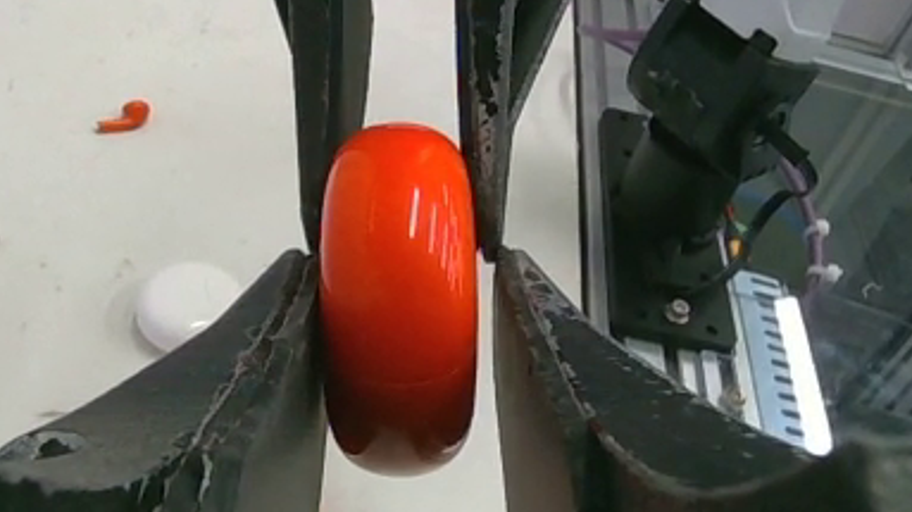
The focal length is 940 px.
<question>Would you mind estimating how wide the red disc at <396, 232> is, in centimetres? No need to be exact.</question>
<answer>2 cm</answer>
